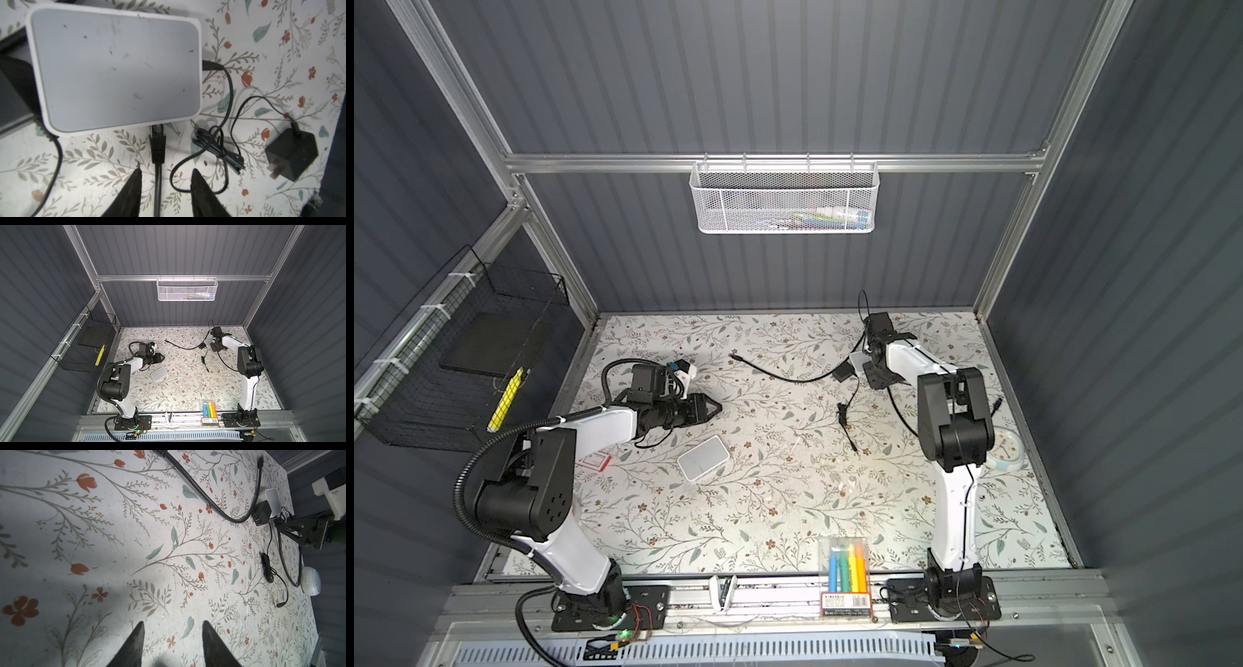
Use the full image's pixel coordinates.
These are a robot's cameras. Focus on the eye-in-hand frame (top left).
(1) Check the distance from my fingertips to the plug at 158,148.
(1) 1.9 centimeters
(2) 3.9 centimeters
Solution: 1
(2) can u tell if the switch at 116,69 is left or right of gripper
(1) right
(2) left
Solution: 2
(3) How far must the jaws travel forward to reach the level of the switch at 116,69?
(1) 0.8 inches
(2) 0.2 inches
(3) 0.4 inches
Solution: 1
